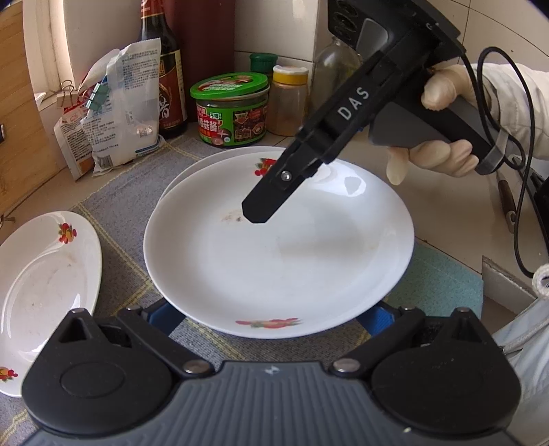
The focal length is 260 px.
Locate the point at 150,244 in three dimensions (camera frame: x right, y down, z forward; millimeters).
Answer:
(-72, 9, 140)

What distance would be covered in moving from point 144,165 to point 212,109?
10.8cm

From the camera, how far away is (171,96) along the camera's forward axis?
0.29m

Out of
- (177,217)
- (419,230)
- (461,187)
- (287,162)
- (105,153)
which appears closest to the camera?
(287,162)

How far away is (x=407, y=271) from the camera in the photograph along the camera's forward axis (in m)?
0.20

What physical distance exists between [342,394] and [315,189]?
0.580 ft

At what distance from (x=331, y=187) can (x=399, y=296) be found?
10.5cm

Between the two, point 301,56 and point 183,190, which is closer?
point 183,190

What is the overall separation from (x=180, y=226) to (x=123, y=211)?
0.11m

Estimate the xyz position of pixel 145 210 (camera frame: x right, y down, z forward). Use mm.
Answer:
(-126, -19, 234)

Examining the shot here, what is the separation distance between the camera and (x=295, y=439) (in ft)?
0.12

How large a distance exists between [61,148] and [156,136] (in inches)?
5.34

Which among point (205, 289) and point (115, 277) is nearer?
point (205, 289)

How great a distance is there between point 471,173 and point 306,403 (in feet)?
1.51

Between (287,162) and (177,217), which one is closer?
(287,162)

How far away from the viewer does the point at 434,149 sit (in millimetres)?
147

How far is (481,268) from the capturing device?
0.20m

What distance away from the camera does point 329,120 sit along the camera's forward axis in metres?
0.10

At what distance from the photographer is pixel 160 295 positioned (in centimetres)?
17.4

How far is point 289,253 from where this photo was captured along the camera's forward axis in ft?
0.58

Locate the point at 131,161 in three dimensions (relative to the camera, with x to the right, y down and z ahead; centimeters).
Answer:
(-18.7, -9.1, 29.5)

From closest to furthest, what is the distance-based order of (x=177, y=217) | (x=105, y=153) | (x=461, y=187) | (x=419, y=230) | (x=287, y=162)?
(x=287, y=162)
(x=177, y=217)
(x=419, y=230)
(x=105, y=153)
(x=461, y=187)

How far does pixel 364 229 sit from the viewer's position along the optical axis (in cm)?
17.1
